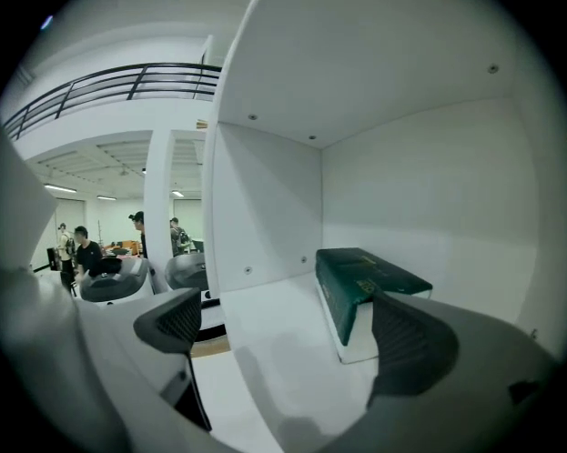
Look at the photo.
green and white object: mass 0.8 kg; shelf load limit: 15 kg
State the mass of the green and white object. 0.8 kg
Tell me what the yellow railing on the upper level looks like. The railing is black, not yellow.
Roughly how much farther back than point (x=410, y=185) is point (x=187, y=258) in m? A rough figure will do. Just about 0.81 meters.
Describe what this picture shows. A gripper's dark-tipped fingers are reaching into a white shelf compartment around a dark green and white box-like object, with people and a railed upper level in the room behind.
